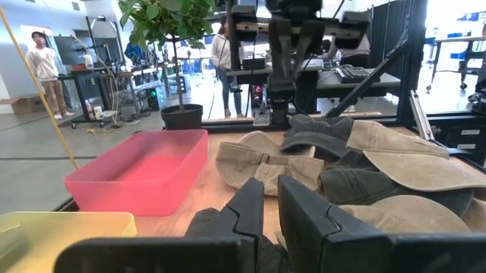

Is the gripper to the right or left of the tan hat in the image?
left
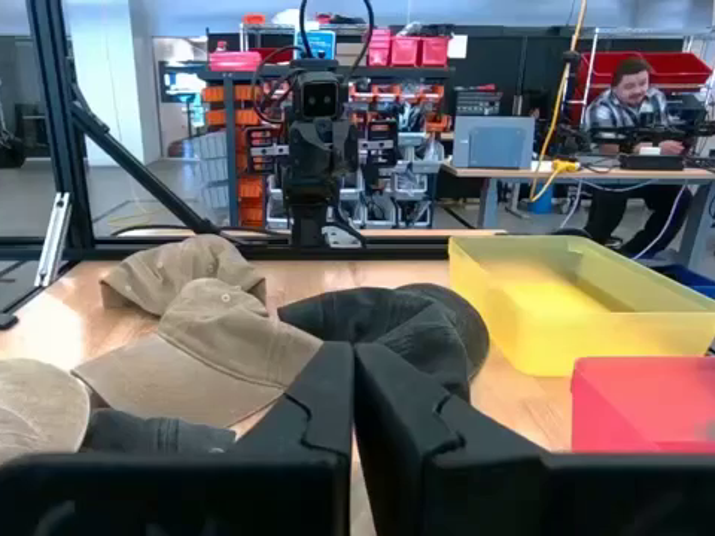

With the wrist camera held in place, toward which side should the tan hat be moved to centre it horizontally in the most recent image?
right
